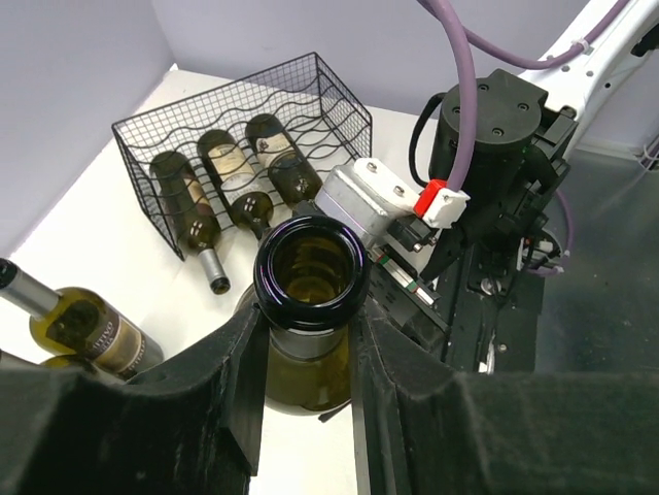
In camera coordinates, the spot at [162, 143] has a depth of 818 millimeters.
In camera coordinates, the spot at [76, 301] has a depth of 413 millimeters.
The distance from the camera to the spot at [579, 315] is 604 millimeters.
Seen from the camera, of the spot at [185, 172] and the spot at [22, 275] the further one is the spot at [185, 172].
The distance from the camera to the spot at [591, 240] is 669 millimeters.
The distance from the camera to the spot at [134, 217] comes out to 725 millimeters.
